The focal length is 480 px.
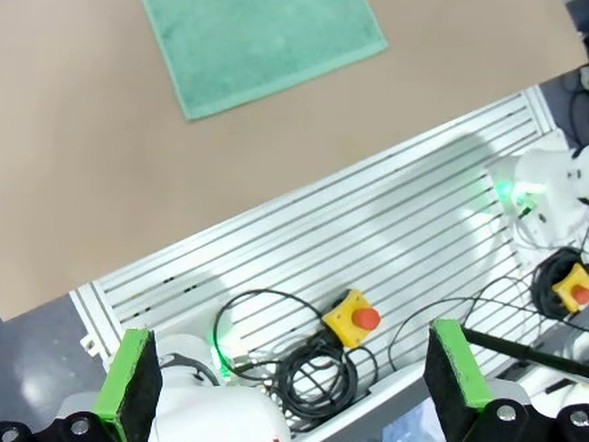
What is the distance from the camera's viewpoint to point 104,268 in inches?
26.18

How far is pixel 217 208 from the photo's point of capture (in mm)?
701

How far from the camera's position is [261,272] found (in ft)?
2.793

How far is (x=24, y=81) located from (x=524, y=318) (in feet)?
3.510

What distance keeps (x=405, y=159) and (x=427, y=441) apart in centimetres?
55.4

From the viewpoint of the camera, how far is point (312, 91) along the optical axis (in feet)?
2.398

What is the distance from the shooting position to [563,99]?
1878 millimetres

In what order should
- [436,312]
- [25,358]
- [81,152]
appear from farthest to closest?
[25,358] > [436,312] > [81,152]

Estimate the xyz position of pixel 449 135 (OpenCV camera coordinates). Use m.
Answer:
(0.312, -0.171, 0.928)

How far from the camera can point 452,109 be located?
781mm

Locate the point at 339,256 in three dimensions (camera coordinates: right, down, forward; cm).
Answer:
(8.2, 6.5, 88.1)

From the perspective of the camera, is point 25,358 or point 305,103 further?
point 25,358

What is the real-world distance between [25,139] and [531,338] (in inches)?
41.97

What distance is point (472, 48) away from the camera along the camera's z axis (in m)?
0.792

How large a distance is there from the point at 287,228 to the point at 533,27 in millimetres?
630

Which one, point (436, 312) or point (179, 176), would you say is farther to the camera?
point (436, 312)

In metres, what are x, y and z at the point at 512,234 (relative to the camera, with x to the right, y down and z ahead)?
(0.461, 0.032, 0.955)

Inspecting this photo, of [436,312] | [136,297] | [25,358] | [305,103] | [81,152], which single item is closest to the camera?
[81,152]

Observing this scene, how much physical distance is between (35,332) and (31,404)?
271mm

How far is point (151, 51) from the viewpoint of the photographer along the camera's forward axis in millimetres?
681

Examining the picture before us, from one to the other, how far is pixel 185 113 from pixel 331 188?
0.309m

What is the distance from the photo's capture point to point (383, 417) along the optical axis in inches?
32.76

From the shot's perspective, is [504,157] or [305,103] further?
[504,157]
